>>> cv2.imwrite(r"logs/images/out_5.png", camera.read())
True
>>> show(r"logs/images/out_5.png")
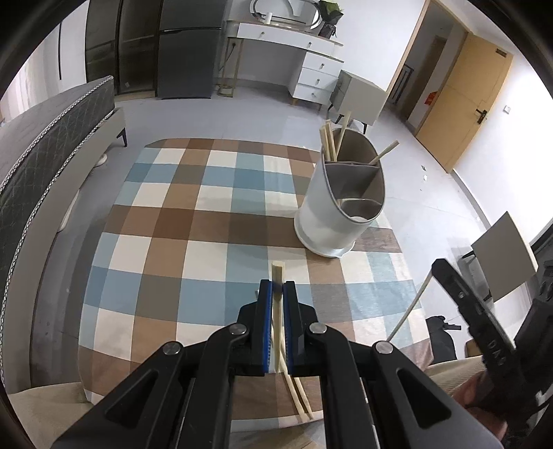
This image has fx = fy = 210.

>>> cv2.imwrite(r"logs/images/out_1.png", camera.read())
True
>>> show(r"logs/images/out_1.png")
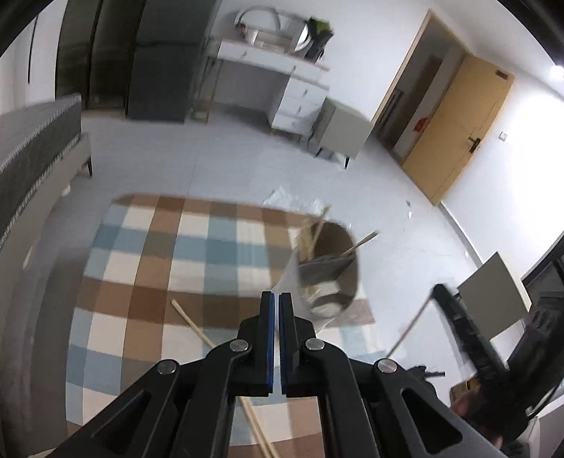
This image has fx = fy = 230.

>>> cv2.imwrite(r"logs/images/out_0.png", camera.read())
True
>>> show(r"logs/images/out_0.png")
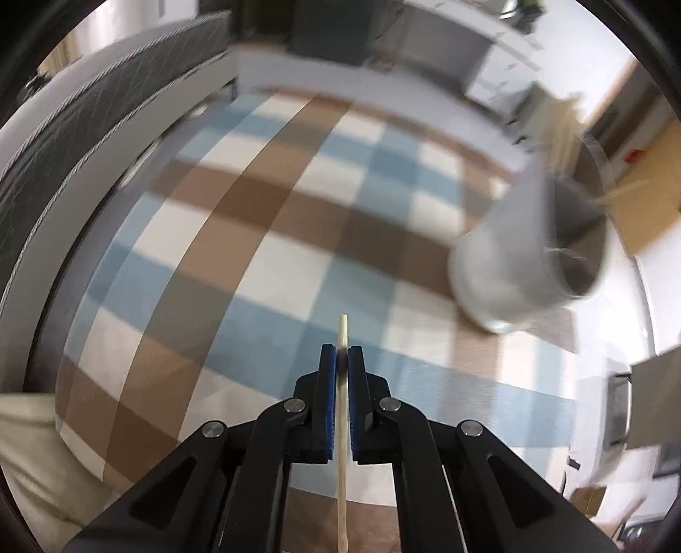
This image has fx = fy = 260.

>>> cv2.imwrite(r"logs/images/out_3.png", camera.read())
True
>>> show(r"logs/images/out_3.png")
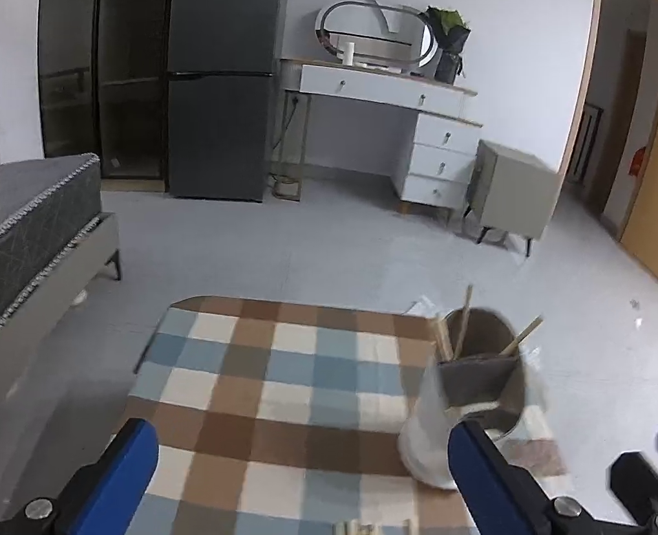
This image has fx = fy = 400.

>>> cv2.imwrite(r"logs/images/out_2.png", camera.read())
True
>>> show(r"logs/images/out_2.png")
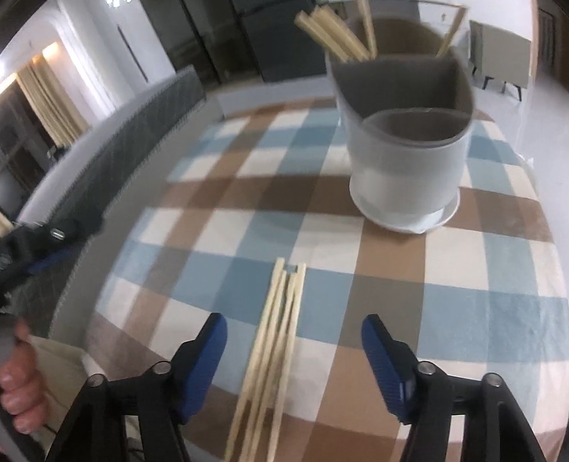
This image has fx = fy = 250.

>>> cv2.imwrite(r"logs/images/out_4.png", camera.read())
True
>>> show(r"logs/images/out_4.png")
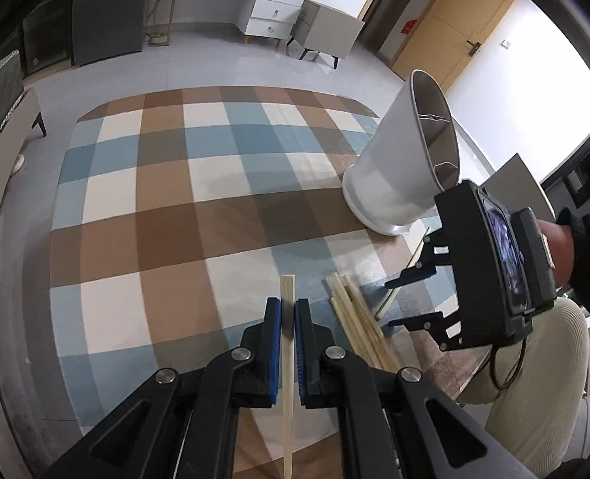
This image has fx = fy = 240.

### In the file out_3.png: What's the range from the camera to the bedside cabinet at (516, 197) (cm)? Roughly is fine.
Roughly 175 cm.

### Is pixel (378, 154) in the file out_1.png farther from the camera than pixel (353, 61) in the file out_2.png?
Yes.

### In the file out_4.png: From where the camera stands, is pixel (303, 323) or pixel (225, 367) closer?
Pixel (225, 367).

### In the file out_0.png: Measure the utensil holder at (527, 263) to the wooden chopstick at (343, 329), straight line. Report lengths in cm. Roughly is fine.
Roughly 16 cm.

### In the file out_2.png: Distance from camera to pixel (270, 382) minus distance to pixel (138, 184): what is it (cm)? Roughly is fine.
Roughly -59 cm.

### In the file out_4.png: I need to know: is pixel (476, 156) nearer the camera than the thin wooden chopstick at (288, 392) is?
No.

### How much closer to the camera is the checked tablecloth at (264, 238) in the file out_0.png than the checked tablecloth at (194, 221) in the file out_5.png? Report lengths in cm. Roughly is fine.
11 cm.

